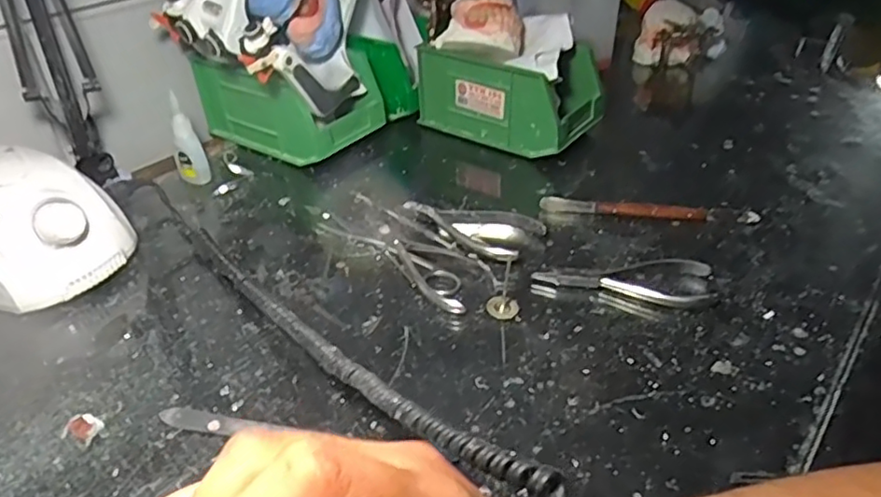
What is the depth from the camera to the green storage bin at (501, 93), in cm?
64.8
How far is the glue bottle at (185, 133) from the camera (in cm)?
57.0
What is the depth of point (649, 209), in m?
0.52
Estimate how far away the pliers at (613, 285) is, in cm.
45.3
